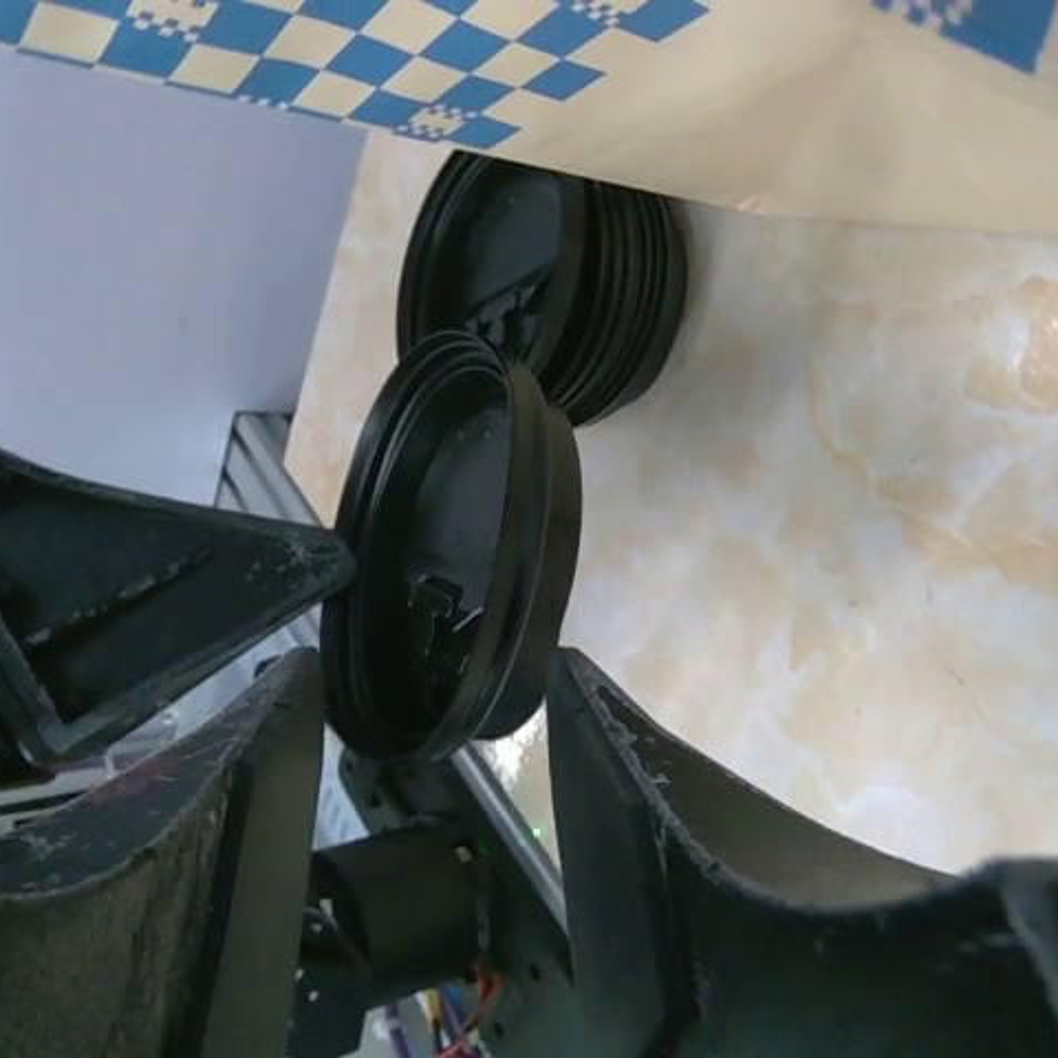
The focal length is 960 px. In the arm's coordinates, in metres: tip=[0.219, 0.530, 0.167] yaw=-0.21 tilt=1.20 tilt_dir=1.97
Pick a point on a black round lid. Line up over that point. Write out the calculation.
Black round lid: at (463, 494)
Where the gripper would land: (936, 621)
Error right in the picture ≈ -0.051 m
Error up in the picture ≈ 0.030 m
Picture right, in the arm's axes = (cos(yaw), sin(yaw)) = (cos(-0.21), sin(-0.21)) = (0.978, -0.208)
Picture up, in the arm's axes = (-sin(yaw), cos(yaw)) = (0.208, 0.978)
Move = error right · picture right + error up · picture up = -0.051 · (0.978, -0.208) + 0.030 · (0.208, 0.978) = (-0.044, 0.040) m
Target = tip + move = (0.219, 0.530) + (-0.044, 0.040) = (0.175, 0.570) m
Distance to move = √((-0.044)² + 0.040²) = 0.059 m
Lined up to begin with (within 0.02 m)? 0.059 ≥ 0.02, so no
